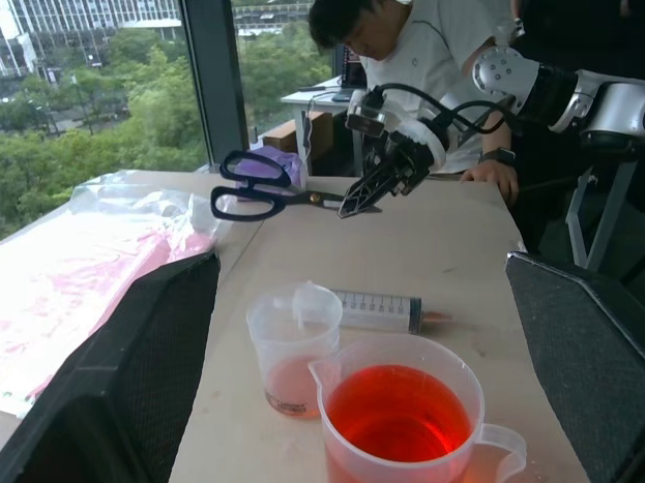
Who's closer to the camera, the spot at pixel (523, 191) or the spot at pixel (78, 299)?
The spot at pixel (78, 299) is closest.
From the spot at pixel (523, 191), how far is the spot at pixel (607, 368), in millimeters? Roughly is fine.
They're about 937 mm apart.
Tell me the distance from the viewpoint to the spot at pixel (589, 438). (in millimeters) Roughly is fine.
Depth: 67 mm.
Out of the spot at pixel (437, 462) and the spot at pixel (607, 368), which is closer in?
That's the spot at pixel (607, 368).
the depth at the spot at pixel (396, 373), in millimeters? Roughly is fine.
277 mm from the camera.
Measure the spot at pixel (487, 156) to the spot at pixel (589, 438), straight line. (in millimeters) Roughly is fine.
Approximately 914 mm.
What's the distance to the spot at pixel (487, 156) from the camera position, in millimeters? Roughly is fine.
About 894 mm.
distance the spot at pixel (78, 299) and the spot at pixel (437, 462)
(in millimeters) Roughly is fine.
Best guess: 387 mm.
